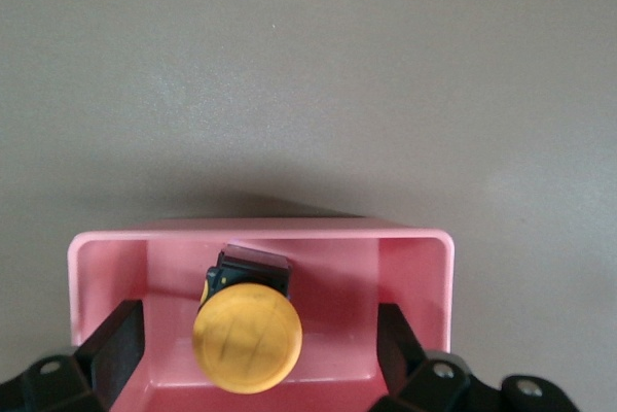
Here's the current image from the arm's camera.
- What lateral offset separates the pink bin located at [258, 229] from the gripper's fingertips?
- Left 0.3 centimeters.
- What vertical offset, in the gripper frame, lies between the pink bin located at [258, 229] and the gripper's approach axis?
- Up 3.2 centimeters.
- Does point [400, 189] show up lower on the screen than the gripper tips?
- No.
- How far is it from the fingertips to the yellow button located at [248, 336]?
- Approx. 2.7 centimeters.
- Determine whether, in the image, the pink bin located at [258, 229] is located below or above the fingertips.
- Above.
